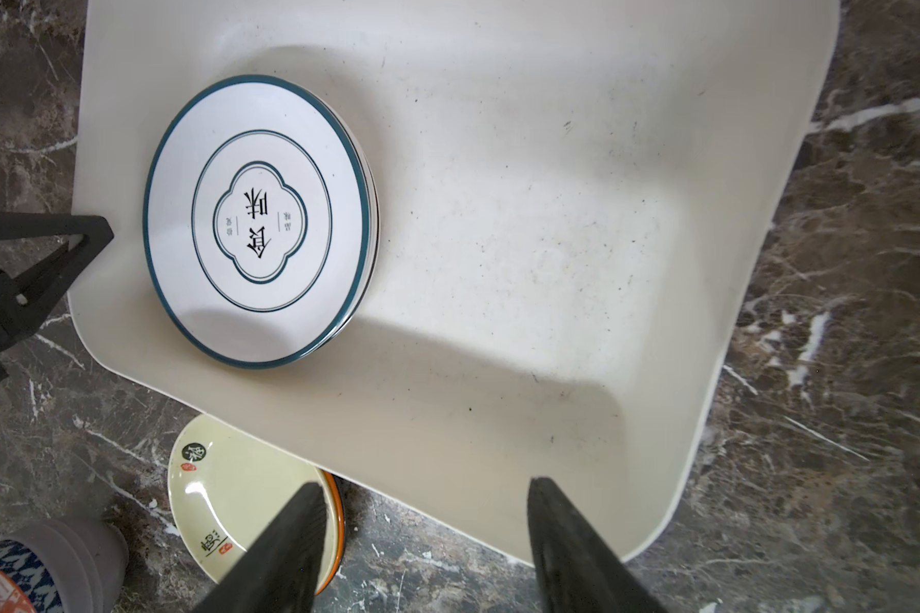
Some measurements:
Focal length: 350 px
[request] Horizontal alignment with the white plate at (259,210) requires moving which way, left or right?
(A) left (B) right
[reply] (A)
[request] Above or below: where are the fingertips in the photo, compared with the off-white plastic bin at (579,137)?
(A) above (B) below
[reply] (B)
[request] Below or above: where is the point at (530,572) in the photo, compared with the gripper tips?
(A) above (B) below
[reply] (B)
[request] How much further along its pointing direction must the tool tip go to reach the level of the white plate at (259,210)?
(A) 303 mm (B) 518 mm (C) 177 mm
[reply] (C)
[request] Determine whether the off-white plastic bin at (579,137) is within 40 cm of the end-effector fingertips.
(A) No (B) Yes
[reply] (B)
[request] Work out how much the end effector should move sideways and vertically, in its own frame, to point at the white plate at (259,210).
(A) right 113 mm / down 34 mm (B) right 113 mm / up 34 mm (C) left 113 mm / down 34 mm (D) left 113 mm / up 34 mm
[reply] (D)
